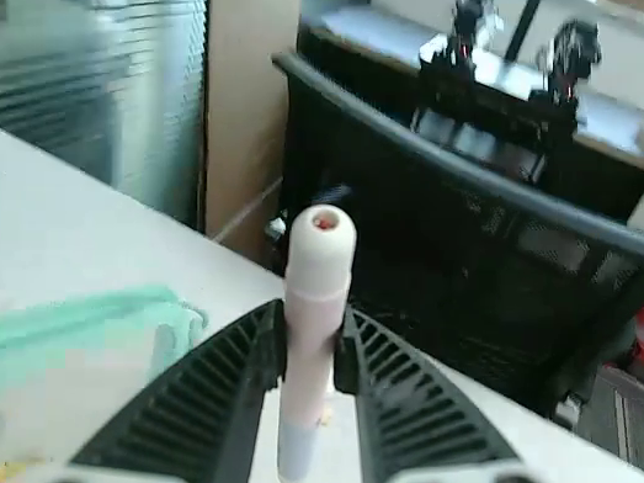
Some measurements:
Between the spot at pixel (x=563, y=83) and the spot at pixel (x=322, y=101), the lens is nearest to the spot at pixel (x=322, y=101).
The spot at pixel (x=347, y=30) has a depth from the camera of 1.587 meters.
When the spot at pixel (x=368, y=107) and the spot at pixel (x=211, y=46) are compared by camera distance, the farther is the spot at pixel (x=211, y=46).
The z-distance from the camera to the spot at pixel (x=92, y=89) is 0.981 meters.
